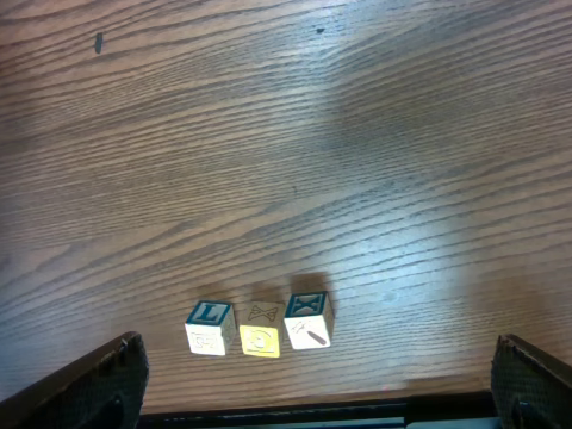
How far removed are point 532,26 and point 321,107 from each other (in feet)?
0.410

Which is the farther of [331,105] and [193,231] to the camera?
[193,231]

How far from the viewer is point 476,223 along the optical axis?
25.2cm

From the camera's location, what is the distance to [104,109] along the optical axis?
0.905 feet

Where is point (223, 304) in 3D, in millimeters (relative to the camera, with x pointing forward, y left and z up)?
(327, 51, -75)

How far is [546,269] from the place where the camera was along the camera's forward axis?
0.255 metres

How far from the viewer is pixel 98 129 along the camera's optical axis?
0.932 feet

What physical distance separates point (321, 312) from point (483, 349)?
13.7cm

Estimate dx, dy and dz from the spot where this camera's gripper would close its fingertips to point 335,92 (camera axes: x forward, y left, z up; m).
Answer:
(0.142, -0.023, 0.110)

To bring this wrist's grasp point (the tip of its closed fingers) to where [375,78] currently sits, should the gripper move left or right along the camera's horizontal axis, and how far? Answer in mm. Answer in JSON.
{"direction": "right", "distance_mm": 46}

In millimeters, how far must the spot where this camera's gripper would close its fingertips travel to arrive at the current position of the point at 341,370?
265

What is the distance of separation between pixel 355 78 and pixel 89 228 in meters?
0.241

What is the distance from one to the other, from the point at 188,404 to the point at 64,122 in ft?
0.947

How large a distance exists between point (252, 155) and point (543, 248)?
0.209 metres

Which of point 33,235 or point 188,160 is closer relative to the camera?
point 188,160

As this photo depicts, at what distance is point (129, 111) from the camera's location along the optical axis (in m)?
0.273

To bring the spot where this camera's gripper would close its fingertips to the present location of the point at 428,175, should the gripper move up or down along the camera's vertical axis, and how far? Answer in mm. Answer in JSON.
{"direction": "up", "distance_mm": 60}

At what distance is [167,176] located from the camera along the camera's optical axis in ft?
0.948

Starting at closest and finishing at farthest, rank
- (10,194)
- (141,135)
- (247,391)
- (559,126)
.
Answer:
(559,126) < (141,135) < (10,194) < (247,391)

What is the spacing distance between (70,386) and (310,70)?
208 millimetres

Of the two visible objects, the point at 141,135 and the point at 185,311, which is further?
the point at 185,311

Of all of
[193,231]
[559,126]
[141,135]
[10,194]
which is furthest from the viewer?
[10,194]

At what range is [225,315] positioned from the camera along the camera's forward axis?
0.314 meters

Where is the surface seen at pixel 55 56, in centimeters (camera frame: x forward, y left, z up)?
(26.7, 15.2, 10.5)

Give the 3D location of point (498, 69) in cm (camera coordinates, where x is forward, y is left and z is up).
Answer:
(21.0, -12.1, 8.3)

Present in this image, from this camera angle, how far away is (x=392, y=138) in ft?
0.789

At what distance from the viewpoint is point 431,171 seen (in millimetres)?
244
